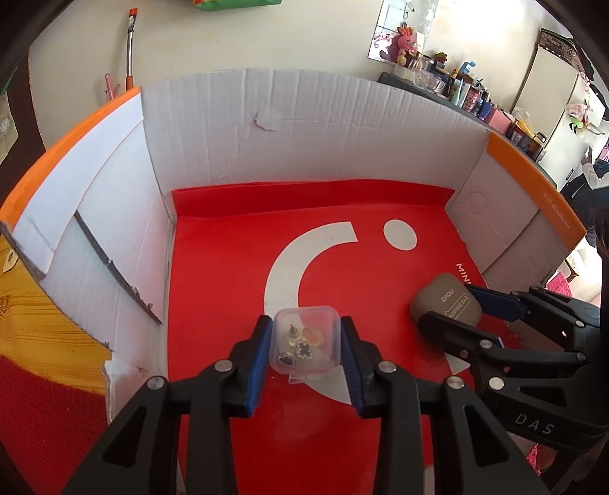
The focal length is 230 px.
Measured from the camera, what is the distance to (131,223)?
0.092m

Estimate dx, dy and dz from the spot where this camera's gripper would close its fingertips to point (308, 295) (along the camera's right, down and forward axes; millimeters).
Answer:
(3, -16, 10)

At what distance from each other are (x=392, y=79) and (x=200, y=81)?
109.1 centimetres

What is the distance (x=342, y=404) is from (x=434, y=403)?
0.058 metres

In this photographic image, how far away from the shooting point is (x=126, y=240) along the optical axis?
87 millimetres

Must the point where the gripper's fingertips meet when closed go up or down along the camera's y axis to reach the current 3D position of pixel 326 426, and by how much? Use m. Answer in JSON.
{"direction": "down", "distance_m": 0.048}

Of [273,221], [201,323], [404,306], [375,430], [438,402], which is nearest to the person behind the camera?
[438,402]

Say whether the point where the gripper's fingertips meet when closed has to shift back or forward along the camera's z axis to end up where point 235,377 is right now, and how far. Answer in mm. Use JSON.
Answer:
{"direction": "back", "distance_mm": 57}

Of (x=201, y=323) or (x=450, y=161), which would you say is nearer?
(x=201, y=323)

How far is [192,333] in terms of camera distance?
0.116 m

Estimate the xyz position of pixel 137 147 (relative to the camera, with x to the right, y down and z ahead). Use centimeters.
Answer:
(-9.2, -6.4, 9.3)

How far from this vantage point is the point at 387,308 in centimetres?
14.3

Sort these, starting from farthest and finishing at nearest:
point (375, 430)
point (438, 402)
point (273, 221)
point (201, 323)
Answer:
1. point (273, 221)
2. point (201, 323)
3. point (375, 430)
4. point (438, 402)

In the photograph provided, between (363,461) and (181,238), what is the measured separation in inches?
7.05

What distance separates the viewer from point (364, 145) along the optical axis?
0.147 meters

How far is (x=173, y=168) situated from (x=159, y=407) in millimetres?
136

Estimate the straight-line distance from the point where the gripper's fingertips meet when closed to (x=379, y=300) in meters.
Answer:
0.052

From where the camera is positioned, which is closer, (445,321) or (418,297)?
(445,321)

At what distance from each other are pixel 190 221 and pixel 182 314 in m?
0.071

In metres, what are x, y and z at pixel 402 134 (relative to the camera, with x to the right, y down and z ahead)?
(0.071, -0.094, 0.141)

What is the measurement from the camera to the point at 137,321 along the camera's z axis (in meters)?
0.093

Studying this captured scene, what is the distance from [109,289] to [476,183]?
279mm

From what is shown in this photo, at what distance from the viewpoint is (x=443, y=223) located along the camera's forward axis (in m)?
0.200

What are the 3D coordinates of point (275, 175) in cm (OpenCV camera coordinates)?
(-2.0, -6.1, 15.4)

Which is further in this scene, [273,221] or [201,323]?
[273,221]

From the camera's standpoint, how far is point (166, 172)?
0.125 meters

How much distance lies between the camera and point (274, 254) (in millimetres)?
153
